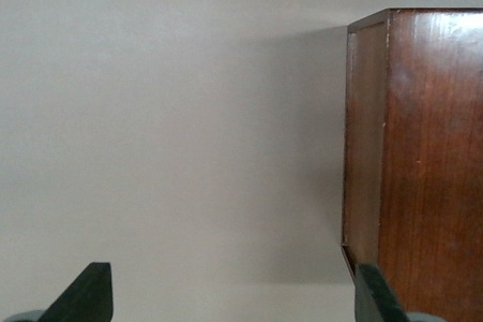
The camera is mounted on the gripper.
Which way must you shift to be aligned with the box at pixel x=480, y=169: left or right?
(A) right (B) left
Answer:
A
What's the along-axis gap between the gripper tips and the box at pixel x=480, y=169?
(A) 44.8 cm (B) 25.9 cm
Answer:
B
